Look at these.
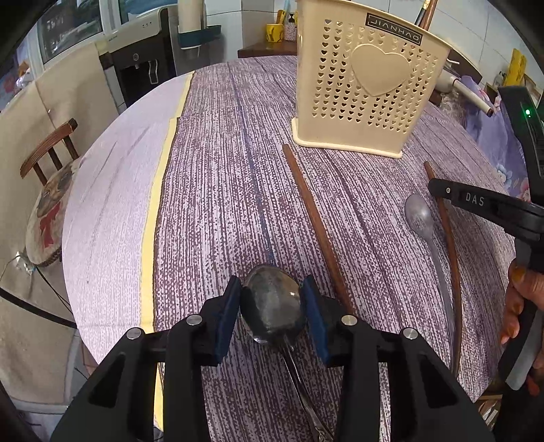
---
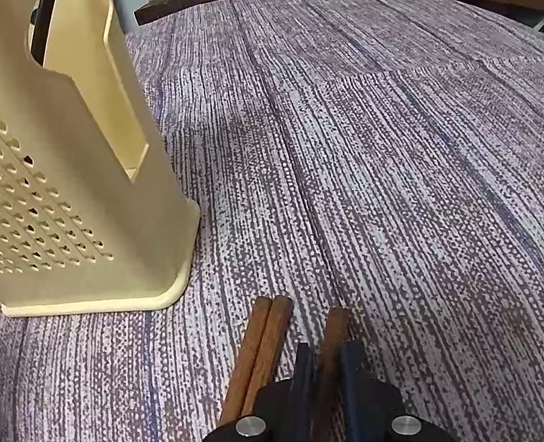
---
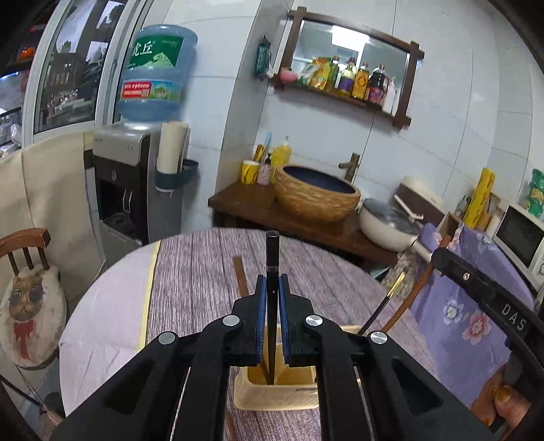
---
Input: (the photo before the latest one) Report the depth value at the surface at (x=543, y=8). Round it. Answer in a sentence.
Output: The distance from the camera to the surface at (x=543, y=8) is 41 centimetres.
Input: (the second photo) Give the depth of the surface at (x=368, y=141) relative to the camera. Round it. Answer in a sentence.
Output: Along the camera's viewing axis, the surface at (x=368, y=141) is 20 centimetres out.
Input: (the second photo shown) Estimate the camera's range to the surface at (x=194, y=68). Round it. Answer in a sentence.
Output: Along the camera's viewing axis, the surface at (x=194, y=68) is 31 centimetres out.
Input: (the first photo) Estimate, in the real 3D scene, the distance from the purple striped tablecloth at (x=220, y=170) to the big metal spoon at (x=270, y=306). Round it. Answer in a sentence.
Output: Going straight from the purple striped tablecloth at (x=220, y=170) to the big metal spoon at (x=270, y=306) covers 13 centimetres.
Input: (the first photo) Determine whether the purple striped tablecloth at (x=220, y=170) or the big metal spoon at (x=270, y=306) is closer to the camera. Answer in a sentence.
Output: Of the purple striped tablecloth at (x=220, y=170) and the big metal spoon at (x=270, y=306), the one in front from the camera's view is the big metal spoon.
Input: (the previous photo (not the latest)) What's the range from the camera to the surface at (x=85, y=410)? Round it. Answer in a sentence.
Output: The surface at (x=85, y=410) sits 13 centimetres from the camera.
